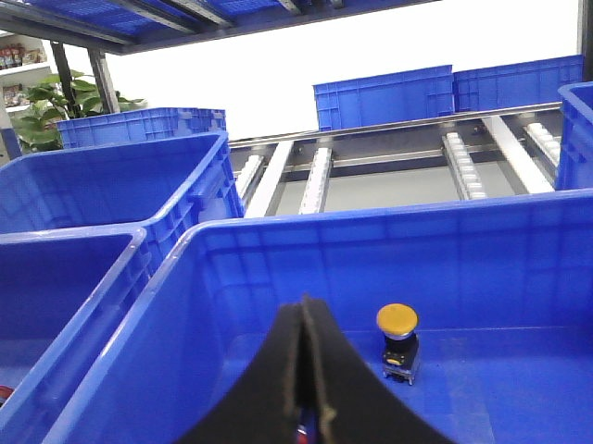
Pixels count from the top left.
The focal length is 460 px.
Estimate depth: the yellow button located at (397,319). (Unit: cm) 44.1
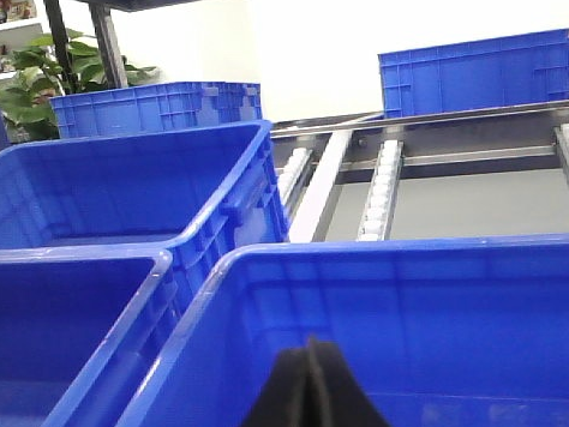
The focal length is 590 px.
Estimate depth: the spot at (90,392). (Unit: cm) 38.6
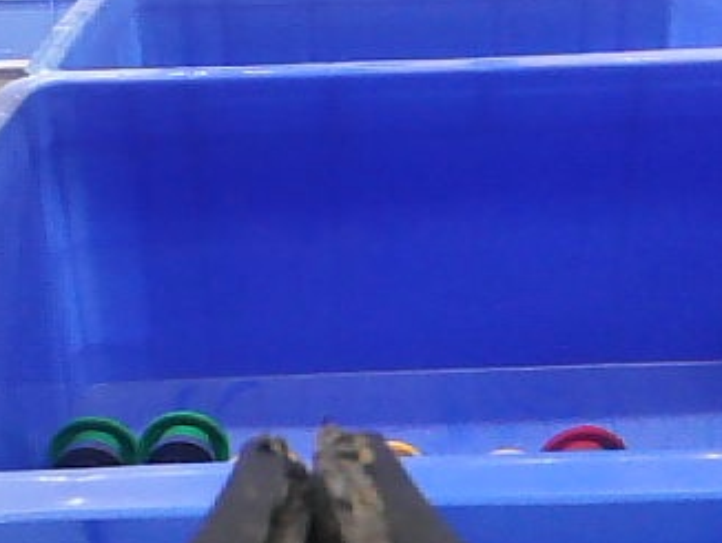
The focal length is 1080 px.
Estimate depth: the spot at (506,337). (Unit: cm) 55.2
